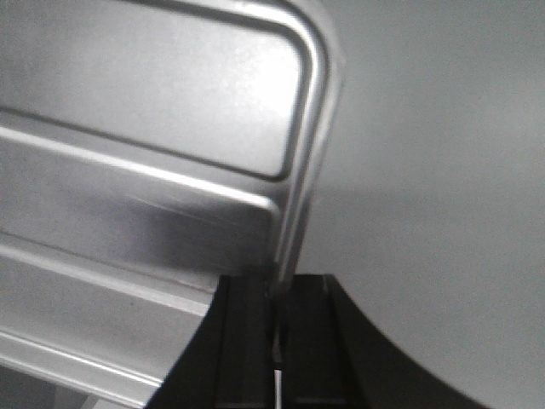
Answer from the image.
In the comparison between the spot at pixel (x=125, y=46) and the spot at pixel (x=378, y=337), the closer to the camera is the spot at pixel (x=378, y=337).
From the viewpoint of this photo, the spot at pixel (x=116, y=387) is 15.1 centimetres away.
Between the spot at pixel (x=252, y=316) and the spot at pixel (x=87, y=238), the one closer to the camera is the spot at pixel (x=252, y=316).
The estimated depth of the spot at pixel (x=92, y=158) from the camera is 12.0 centimetres.
